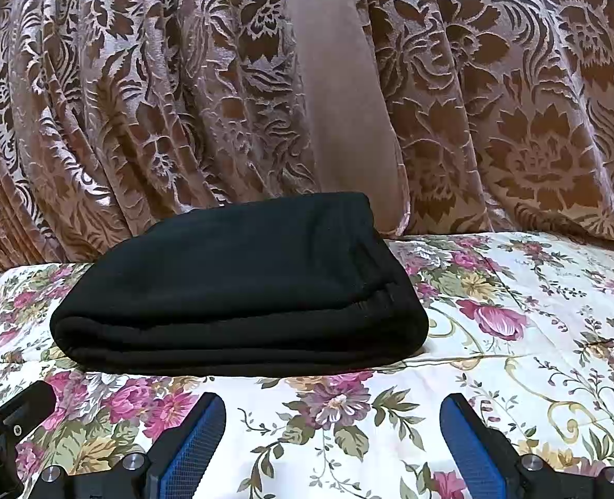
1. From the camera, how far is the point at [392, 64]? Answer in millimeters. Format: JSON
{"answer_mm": 366}
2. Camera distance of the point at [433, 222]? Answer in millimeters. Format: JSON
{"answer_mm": 478}
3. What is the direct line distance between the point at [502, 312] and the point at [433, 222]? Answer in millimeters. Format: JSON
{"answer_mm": 253}
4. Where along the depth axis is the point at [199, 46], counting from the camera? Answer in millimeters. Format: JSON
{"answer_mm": 354}
